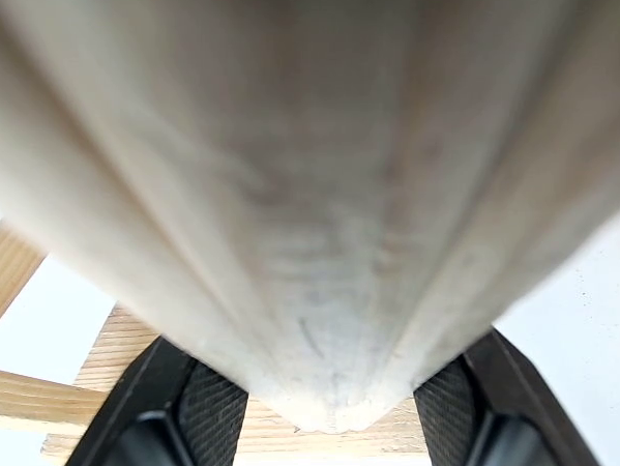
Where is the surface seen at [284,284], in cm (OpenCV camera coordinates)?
(-0.4, 0.8, 5.0)

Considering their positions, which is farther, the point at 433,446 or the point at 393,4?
the point at 433,446

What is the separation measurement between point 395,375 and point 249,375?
1.26 inches

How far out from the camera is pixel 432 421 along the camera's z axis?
0.070 metres

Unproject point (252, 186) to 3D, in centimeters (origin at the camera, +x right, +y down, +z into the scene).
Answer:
(-0.7, -0.6, 4.1)

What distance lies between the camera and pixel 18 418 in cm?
12.6

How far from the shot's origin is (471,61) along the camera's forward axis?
3.5 cm

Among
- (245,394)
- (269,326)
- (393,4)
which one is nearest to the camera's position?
(393,4)

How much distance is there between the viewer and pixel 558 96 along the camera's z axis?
38 millimetres

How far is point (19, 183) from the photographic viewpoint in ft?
0.147

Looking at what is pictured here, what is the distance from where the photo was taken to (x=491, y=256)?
49mm

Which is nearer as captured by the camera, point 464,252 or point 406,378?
point 464,252

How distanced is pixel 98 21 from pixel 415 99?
3.5 centimetres

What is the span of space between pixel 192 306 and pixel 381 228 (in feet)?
0.116

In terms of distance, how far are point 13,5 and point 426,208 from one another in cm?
5.2

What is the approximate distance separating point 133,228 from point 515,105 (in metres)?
0.053

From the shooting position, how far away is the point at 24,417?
127 millimetres

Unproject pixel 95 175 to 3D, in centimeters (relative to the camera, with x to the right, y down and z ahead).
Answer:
(-2.8, -0.7, 4.3)

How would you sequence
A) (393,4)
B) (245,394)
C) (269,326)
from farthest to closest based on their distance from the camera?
(245,394), (269,326), (393,4)

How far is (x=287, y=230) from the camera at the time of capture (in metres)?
0.044

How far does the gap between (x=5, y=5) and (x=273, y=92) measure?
0.030 meters

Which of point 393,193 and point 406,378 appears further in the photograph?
point 406,378

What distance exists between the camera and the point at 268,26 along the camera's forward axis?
3.3 cm
